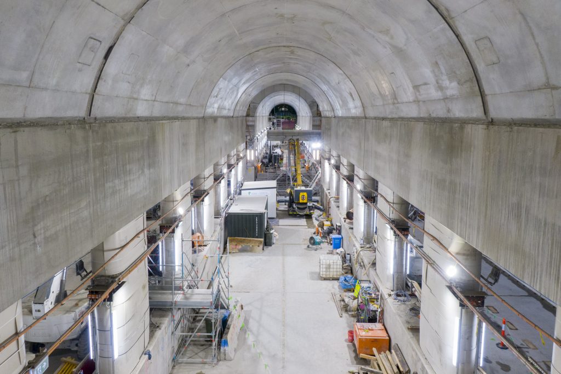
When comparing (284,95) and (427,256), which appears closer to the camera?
(427,256)

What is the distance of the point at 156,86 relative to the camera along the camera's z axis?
314 inches

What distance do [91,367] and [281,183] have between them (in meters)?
27.0

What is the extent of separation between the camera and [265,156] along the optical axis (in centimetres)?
5097

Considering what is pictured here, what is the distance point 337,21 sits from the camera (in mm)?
8438

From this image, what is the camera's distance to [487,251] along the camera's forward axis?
5.40m

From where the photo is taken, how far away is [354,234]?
59.5ft

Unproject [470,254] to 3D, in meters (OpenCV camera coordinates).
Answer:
(3.46, 1.23, 7.88)

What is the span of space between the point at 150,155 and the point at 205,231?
9.41 meters

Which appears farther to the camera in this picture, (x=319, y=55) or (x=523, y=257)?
(x=319, y=55)

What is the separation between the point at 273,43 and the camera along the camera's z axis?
12484 mm

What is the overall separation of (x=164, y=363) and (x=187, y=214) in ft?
15.3

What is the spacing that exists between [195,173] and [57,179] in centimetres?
766

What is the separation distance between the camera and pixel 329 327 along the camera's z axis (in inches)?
515

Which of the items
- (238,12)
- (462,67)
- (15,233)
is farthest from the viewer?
(238,12)

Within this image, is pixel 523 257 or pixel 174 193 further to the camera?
pixel 174 193

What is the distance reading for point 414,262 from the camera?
57.3 feet

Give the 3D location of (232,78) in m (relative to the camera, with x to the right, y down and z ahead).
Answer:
(-1.67, -3.78, 15.11)

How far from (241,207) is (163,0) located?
1567 centimetres

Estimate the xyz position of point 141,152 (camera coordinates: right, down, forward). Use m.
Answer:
(-2.39, -0.59, 7.41)

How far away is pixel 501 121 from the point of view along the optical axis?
17.7ft

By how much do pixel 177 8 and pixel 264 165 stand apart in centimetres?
3814

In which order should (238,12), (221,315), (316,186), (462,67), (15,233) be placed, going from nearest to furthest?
1. (15,233)
2. (462,67)
3. (238,12)
4. (221,315)
5. (316,186)
